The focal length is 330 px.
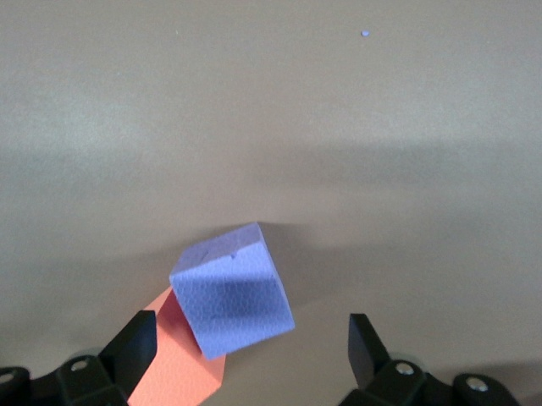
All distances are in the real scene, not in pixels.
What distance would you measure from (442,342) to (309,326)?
0.386 feet

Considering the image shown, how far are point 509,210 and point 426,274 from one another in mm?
84

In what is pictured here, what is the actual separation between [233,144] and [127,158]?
76 mm

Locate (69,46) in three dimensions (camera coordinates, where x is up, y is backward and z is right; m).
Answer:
(0.108, -0.218, -0.136)

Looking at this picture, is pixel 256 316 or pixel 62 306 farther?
pixel 62 306

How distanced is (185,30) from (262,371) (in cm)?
26.6

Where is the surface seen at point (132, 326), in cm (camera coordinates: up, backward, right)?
(-4.9, -13.2, -5.7)

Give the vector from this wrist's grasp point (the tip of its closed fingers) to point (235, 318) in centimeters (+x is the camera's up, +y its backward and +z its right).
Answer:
(-0.4, -3.1, -1.2)

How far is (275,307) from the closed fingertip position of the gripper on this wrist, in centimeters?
3.3

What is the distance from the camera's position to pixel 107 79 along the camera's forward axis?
0.22m

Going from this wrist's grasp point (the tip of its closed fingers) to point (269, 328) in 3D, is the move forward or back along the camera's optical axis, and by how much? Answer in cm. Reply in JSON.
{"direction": "forward", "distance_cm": 3.3}

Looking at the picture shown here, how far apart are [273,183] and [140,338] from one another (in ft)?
0.47

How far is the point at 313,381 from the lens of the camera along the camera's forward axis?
0.902ft

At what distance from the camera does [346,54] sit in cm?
23.3

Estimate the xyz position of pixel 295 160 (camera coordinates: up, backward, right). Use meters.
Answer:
(0.034, -0.242, 0.016)

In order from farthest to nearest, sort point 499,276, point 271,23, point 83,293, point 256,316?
point 499,276, point 83,293, point 271,23, point 256,316

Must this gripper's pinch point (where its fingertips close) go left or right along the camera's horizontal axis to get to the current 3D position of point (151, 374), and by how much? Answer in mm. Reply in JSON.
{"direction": "left", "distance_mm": 63}

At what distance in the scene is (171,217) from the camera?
0.795 feet

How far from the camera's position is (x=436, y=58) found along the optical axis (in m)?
0.24

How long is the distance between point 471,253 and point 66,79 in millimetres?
330

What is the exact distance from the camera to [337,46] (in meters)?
0.23

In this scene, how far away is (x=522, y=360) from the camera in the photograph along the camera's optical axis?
0.945 ft

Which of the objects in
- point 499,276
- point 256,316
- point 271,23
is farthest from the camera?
point 499,276

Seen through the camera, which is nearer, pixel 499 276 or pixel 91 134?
pixel 91 134

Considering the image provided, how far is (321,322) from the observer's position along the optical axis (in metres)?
0.27

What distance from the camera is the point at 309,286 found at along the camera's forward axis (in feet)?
0.85
